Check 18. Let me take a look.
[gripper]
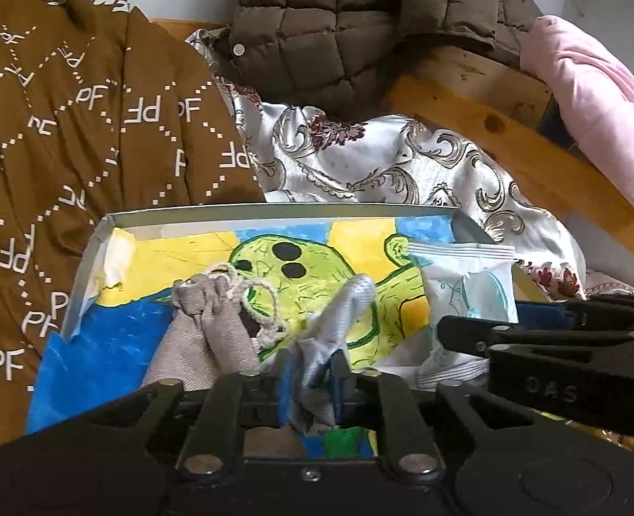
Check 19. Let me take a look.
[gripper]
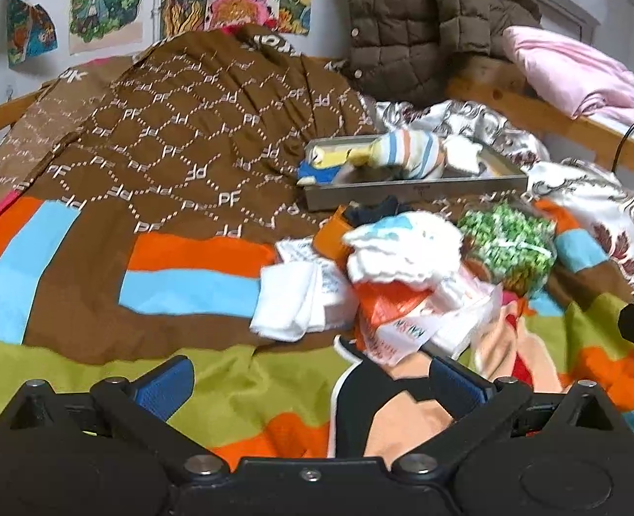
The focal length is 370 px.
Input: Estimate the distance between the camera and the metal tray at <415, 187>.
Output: The depth is 20.3 inches.
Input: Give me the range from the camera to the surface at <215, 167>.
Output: 21.8 inches or so.
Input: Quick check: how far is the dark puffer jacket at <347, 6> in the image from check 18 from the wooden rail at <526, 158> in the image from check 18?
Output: About 14.4 inches apart.
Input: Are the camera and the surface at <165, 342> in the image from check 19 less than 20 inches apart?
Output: yes
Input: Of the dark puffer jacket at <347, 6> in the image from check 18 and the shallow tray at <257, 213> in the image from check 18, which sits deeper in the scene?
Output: That would be the dark puffer jacket.
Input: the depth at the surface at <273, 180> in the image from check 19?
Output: 24.6 inches.
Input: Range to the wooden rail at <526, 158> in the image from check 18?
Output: Maybe 15.6 inches.
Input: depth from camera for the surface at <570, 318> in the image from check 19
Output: Looks like 13.1 inches.
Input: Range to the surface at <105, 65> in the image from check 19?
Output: Approximately 33.2 inches.
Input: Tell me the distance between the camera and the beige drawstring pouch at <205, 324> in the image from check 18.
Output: About 8.4 inches.
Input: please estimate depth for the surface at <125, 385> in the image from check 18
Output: It's about 7.5 inches away.
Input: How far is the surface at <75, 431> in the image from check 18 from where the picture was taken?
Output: The surface at <75, 431> in the image from check 18 sits about 2.3 inches away.
